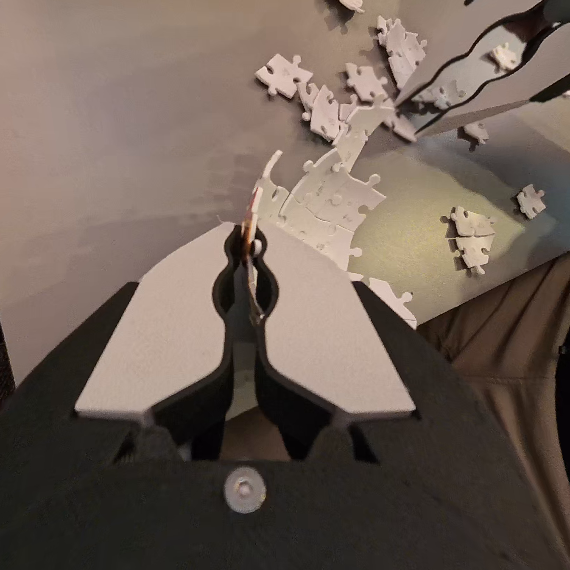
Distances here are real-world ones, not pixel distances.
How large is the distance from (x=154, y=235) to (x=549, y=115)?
0.420 meters

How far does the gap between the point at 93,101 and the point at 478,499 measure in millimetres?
193

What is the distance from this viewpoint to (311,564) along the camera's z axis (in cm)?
4.6

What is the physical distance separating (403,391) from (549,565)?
0.027 m

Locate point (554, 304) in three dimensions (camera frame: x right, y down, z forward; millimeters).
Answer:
(253, 15, 363)

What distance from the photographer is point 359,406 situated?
6.8cm

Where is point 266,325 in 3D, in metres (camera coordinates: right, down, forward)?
(-0.005, 0.009, 0.082)

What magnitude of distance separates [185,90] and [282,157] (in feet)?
0.216

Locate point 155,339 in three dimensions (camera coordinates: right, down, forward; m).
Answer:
(-0.030, 0.012, 0.076)

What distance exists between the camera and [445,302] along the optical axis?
24.9 centimetres

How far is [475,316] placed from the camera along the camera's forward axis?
1.290ft

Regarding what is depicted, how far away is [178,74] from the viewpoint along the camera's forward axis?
0.562 feet

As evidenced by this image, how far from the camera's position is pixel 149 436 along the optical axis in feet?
0.193

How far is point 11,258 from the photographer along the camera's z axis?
0.126 metres

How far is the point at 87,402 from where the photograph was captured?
0.063 metres

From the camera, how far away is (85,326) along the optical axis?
0.251ft
